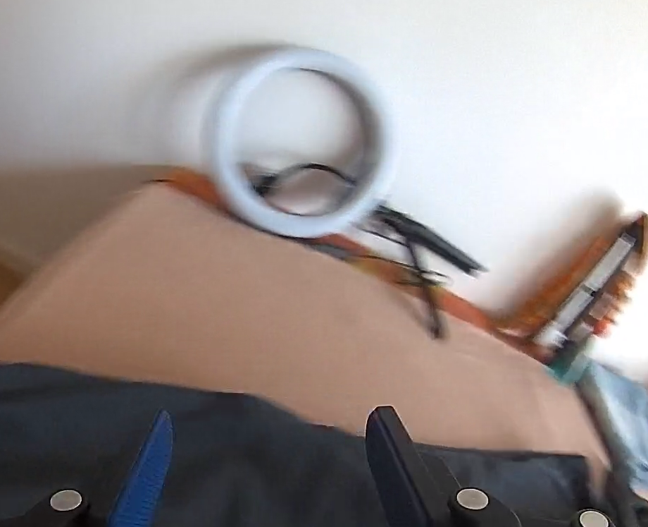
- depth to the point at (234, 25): 19.8 in
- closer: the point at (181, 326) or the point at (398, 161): The point at (181, 326)
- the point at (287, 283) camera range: 18.0 in
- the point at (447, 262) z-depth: 25.8 in
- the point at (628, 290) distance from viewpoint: 22.0 in
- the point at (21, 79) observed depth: 20.2 in
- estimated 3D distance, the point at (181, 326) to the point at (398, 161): 15.3 in
